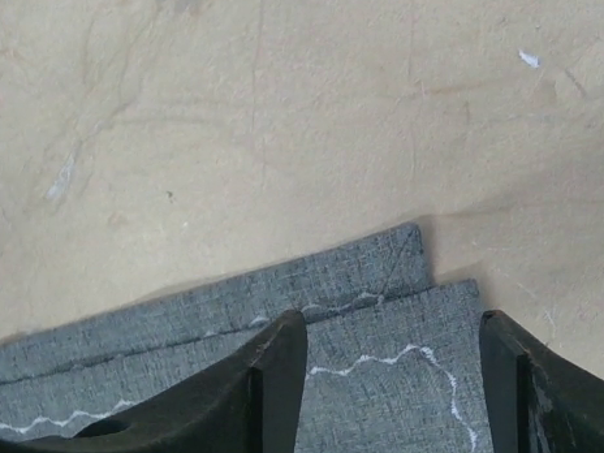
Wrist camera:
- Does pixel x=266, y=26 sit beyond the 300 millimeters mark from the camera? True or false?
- false
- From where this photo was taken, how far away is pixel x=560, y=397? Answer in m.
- Maybe 0.080 meters.
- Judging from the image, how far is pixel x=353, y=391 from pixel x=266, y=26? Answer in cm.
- They're about 14.1 centimeters apart.
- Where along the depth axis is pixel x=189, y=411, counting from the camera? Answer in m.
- Somewhere near 0.083 meters.
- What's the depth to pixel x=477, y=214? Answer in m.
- Somewhere near 0.193 meters.
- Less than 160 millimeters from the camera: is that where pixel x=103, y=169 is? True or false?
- false
